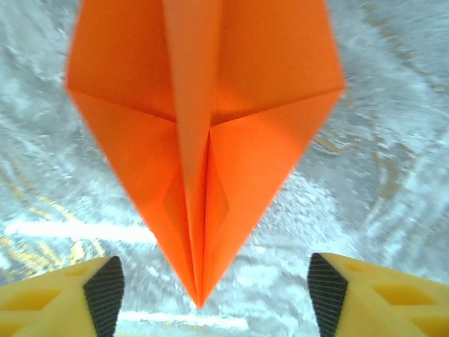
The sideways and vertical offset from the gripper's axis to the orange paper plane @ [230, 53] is 0.5cm right and 6.2cm up.
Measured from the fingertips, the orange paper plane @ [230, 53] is 7.4cm away.
